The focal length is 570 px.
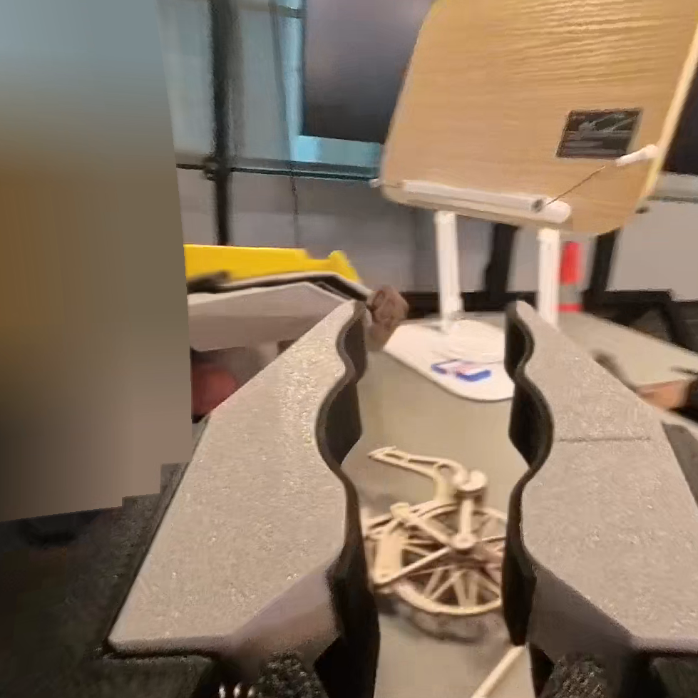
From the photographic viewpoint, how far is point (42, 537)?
30.6 centimetres

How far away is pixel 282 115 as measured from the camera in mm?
2755

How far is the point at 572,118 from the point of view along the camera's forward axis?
1.522ft

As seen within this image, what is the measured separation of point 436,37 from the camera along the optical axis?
0.626m

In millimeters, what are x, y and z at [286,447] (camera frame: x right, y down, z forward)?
(-9, 16, 92)

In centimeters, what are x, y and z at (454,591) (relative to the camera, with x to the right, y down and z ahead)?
(5.1, 11.2, 25.9)

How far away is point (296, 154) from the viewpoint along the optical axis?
2.809m

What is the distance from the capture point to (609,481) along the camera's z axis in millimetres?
78

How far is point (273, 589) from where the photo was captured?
0.230 feet

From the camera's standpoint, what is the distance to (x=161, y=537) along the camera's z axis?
0.079 m

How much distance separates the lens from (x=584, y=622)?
62 millimetres
